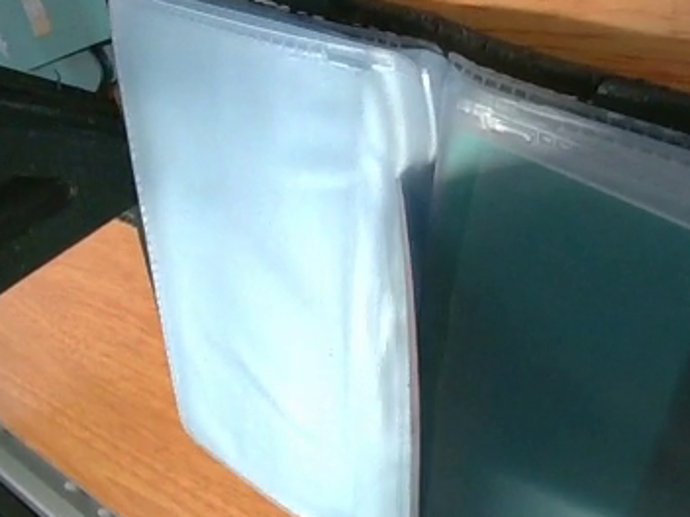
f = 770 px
Less than 10 centimeters from the camera: is that where the teal card seen at (667,400) is? Format: JSON
Answer: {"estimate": true}
Less than 70 centimeters from the camera: is that where the spot at pixel (0,486) is? Format: JSON
Answer: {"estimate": true}
Less than 3.7 centimeters from the camera: is that where the spot at pixel (675,79) is? Format: JSON
Answer: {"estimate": false}
Less than 4 centimeters from the camera: is that where the spot at pixel (492,212) is? Format: JSON
Answer: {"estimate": false}
